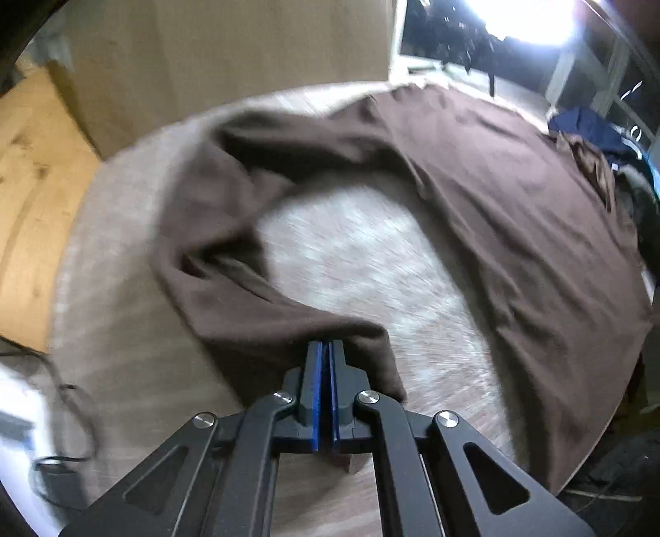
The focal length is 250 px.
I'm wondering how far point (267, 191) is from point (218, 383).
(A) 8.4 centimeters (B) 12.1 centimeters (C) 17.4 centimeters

C

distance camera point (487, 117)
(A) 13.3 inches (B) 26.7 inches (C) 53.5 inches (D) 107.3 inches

A

